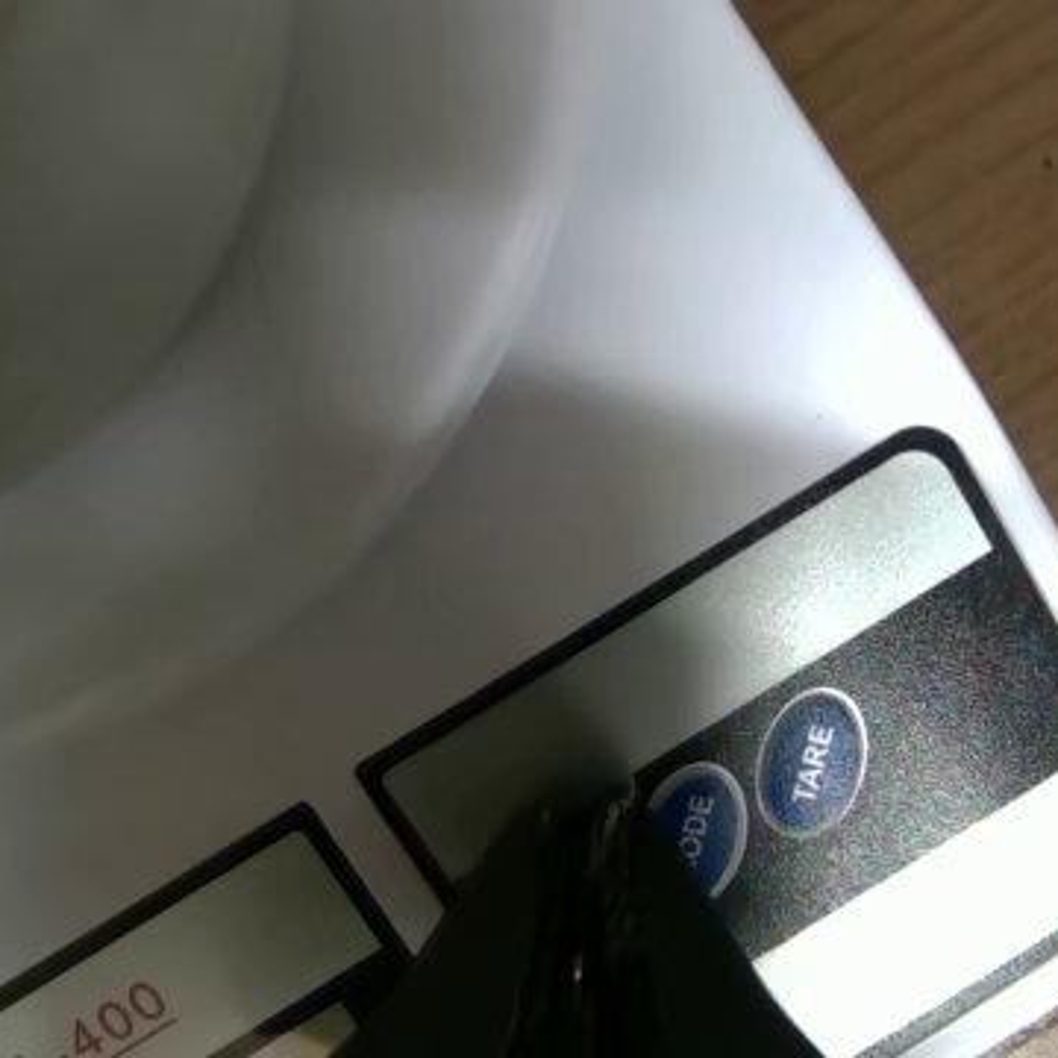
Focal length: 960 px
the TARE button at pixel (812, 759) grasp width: 1.1 centimetres.
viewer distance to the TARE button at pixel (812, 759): 9.7 centimetres.
